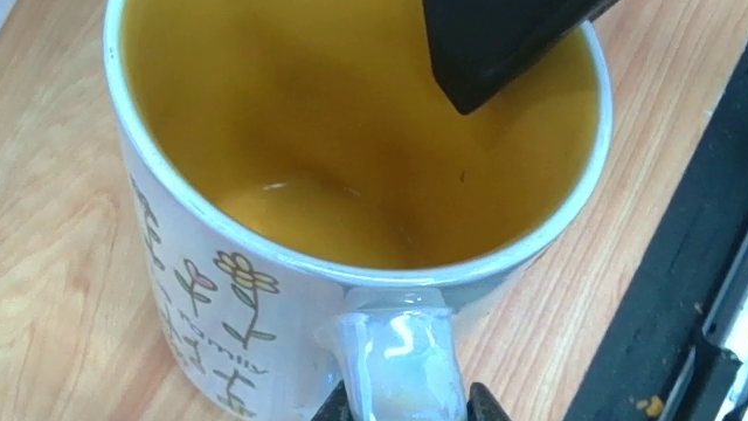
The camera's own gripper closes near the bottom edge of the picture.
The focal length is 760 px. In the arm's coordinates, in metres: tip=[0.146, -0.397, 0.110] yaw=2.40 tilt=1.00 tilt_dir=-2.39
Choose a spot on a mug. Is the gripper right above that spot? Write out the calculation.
Mug: at (353, 207)
Where the gripper would land: (414, 403)
Offset right in the picture ≈ -0.012 m
Offset up in the picture ≈ 0.060 m
Picture right, in the arm's axes = (cos(yaw), sin(yaw)) = (cos(2.40), sin(2.40)) = (-0.737, 0.675)
Picture up, in the arm's axes = (-sin(yaw), cos(yaw)) = (-0.675, -0.737)
Move = offset right × picture right + offset up × picture up = -0.012 × (-0.737, 0.675) + 0.060 × (-0.675, -0.737) = (-0.032, -0.052) m
Target = tip + move = (0.146, -0.397) + (-0.032, -0.052) = (0.114, -0.449) m
Distance to move = √((-0.032)² + (-0.052)²) = 0.061 m
Lined up (within 0.02 m)? 0.061 ≥ 0.02, so no
